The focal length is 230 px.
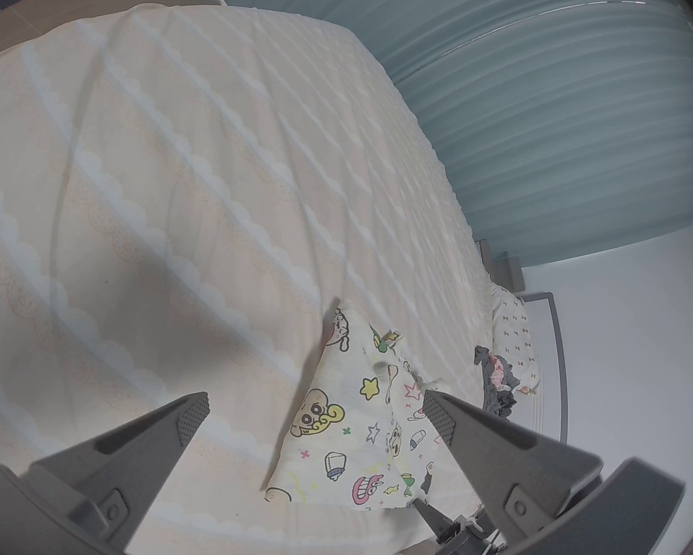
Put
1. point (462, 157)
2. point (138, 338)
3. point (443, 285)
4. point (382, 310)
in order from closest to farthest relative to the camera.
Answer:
1. point (138, 338)
2. point (382, 310)
3. point (443, 285)
4. point (462, 157)

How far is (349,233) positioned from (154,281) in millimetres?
241

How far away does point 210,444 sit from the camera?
0.123m

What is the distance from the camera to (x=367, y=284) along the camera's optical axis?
0.322m

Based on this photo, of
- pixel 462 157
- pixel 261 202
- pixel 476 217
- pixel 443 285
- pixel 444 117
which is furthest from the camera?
pixel 476 217

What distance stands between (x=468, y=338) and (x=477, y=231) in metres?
1.201

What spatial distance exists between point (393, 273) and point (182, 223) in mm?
317

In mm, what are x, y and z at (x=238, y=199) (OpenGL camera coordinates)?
(-98, 74, -191)

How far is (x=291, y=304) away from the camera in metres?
0.215

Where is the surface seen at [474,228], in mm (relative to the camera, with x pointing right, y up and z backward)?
(971, 369, -1628)

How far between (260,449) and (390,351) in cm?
17.7

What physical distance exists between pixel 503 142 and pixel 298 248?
4.937ft

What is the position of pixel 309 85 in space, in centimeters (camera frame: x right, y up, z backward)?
(-5.4, 34.1, -33.1)

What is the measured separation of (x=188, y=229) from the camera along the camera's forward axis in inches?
5.92

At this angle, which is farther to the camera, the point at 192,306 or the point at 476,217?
the point at 476,217

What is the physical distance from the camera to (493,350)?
1.163 metres

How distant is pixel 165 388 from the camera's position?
11.3 centimetres

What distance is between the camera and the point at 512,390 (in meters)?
0.990

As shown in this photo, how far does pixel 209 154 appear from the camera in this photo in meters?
0.173

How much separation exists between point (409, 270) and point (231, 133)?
0.372 meters

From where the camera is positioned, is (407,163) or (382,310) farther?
(407,163)

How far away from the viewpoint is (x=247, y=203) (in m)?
0.198

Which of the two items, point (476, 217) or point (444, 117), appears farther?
point (476, 217)
